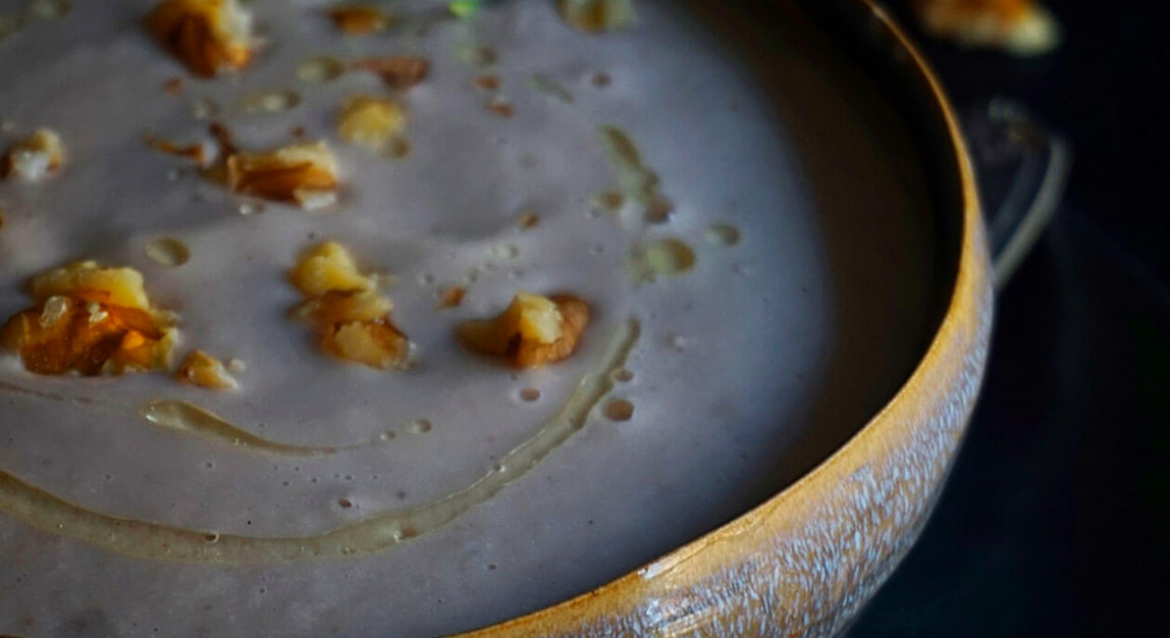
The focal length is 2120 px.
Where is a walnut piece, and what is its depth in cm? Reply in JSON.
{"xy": [530, 330], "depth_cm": 22.7}
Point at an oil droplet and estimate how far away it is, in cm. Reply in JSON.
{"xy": [660, 260], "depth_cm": 24.3}
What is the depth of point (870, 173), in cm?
26.0
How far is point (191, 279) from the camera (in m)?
0.235
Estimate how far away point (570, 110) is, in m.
0.262
